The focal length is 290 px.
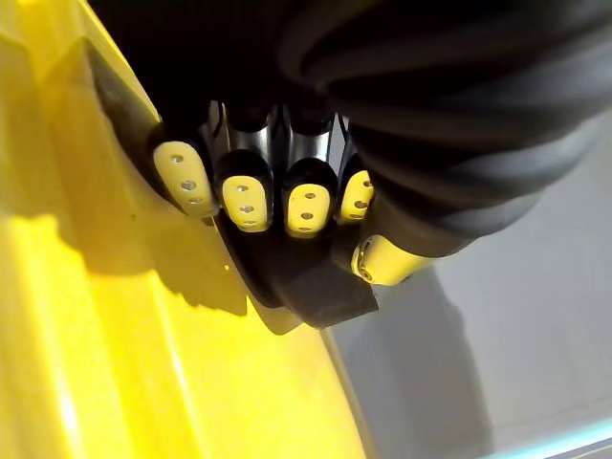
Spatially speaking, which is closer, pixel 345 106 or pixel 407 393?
pixel 345 106

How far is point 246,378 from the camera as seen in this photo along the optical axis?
0.082 m

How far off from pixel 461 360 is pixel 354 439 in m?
0.624

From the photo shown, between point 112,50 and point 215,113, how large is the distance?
4.4 cm

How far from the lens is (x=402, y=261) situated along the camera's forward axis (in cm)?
8.1

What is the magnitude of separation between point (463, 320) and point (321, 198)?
79.0 centimetres

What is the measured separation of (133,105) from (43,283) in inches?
2.68

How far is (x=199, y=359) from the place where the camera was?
7.6 cm

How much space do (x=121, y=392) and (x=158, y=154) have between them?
0.057 metres

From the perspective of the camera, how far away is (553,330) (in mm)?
721

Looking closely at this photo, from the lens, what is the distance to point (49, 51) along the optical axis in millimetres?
71

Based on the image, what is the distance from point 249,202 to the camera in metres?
0.090

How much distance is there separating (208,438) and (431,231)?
68mm

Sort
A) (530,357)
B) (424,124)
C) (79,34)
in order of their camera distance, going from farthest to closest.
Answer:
(530,357) > (79,34) > (424,124)

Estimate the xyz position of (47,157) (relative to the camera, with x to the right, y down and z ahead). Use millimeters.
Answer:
(-55, -17, 59)

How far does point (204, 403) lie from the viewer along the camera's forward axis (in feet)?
0.214

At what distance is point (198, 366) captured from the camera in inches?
2.86

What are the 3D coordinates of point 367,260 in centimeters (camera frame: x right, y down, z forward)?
(1.7, 0.7, 8.9)

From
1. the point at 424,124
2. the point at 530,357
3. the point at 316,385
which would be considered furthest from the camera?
the point at 530,357

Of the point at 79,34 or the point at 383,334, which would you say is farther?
the point at 383,334

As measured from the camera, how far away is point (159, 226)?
7.2 centimetres

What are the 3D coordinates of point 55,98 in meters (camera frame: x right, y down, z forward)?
(-0.058, -0.032, 0.064)

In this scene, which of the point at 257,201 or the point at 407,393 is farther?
the point at 407,393
